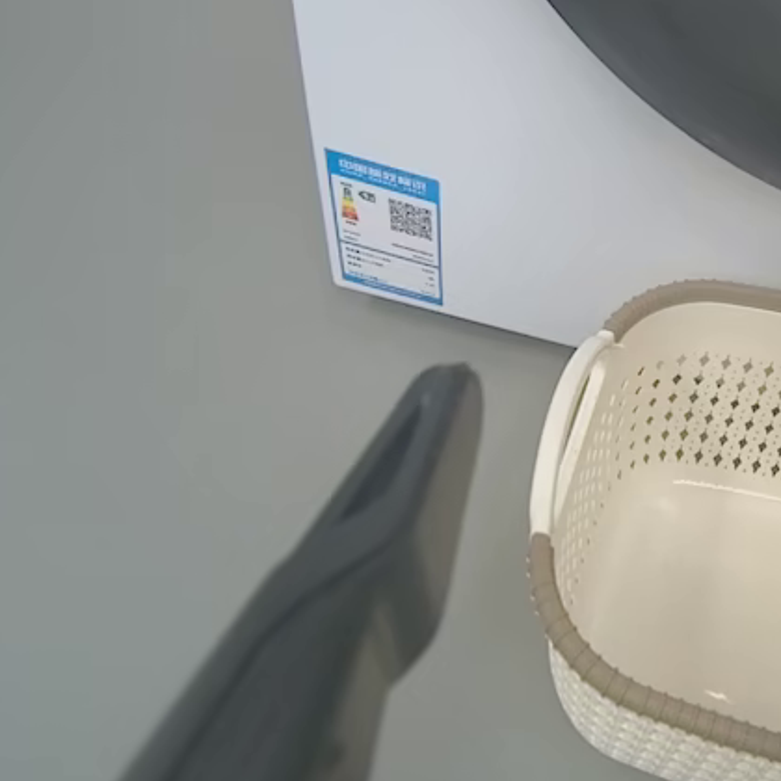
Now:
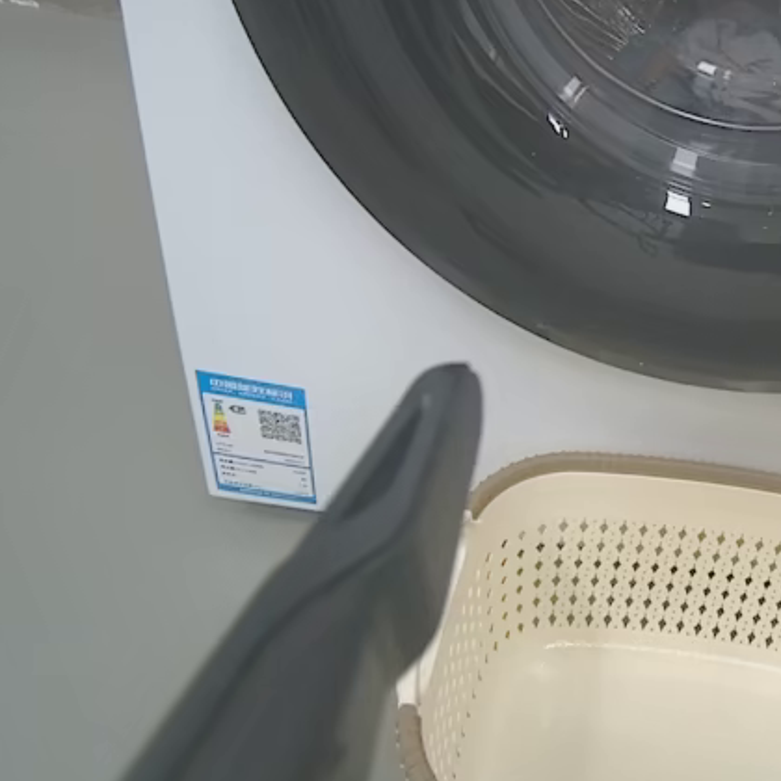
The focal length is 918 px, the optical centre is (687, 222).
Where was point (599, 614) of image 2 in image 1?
[729, 456]
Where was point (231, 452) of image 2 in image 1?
[358, 242]
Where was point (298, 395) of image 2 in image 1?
[432, 187]
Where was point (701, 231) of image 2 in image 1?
out of view
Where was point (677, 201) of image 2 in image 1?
out of view
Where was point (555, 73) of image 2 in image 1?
out of view
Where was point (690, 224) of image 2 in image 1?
out of view
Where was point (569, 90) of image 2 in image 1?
out of view
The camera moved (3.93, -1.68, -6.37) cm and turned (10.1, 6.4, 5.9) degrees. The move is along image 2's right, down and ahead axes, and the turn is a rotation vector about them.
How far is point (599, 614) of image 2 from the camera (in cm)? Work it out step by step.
Same point in image 1: (729, 456)
Lens distortion: small
Corrected for the turn = (729, 456) rotated by (-10.1, -6.4, -5.9) degrees = (660, 638)
Disparity in x = 660 − 599 = 61 px
Pixels from centre = 660 − 687 = -27 px
Depth = (focal length × move right − pixels from centre × move ahead) / disparity = (918 × 3.93 − (-27) × (-6.37)) / 61 = (3607.74 − 171.99) / 61 = 3435.75 / 61 = 56.3 cm
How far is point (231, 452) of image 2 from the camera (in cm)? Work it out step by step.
Same point in image 1: (358, 242)
Lens distortion: small
Corrected for the turn = (358, 242) rotated by (-10.1, -6.4, -5.9) degrees = (240, 453)
Disparity in x = 240 − 231 = 9 px, too small to triangulate
Depth ≈ 55.4 cm
